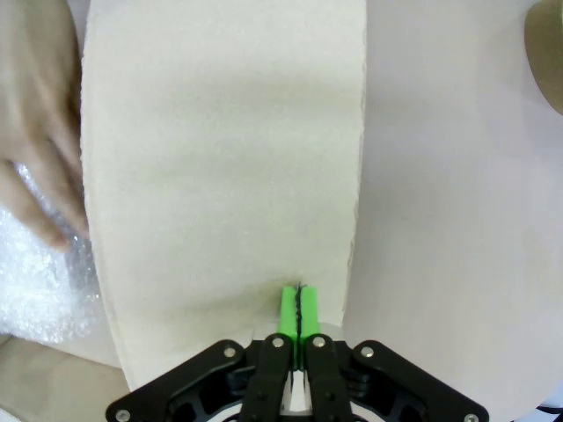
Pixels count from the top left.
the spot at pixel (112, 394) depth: 9.5 in
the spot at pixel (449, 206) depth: 7.9 in
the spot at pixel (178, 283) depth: 6.4 in
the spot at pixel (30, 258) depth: 9.3 in
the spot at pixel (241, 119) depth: 5.5 in
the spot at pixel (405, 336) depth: 9.1 in
